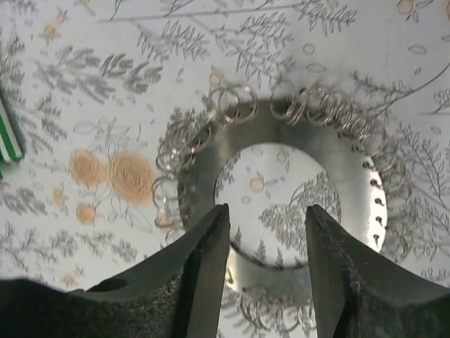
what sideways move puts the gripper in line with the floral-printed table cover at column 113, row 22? 10.4 centimeters to the left.
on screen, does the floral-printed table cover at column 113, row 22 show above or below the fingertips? Above.
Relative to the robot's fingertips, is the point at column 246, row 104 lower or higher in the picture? Higher.
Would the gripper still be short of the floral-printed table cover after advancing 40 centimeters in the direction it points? No.
